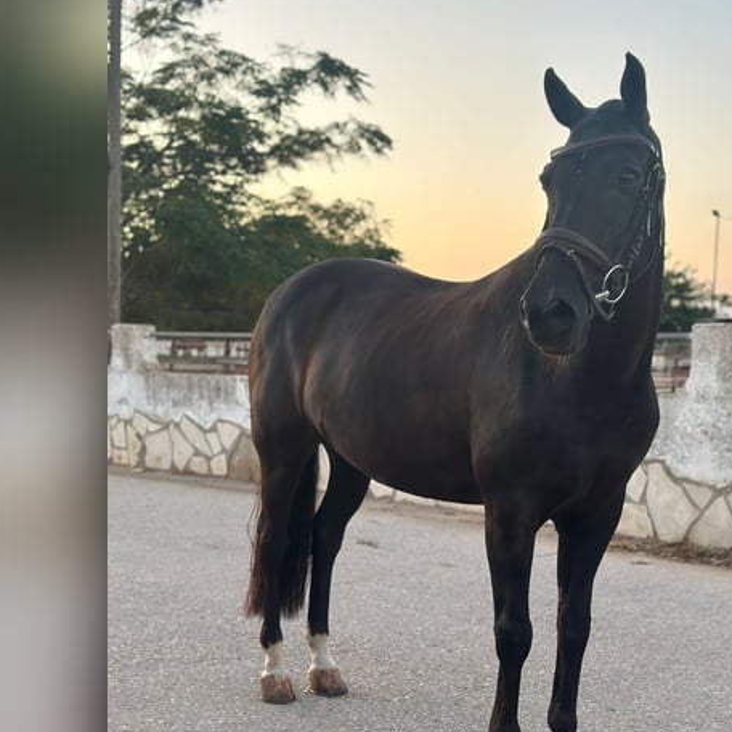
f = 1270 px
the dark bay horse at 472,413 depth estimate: 3.78 m.
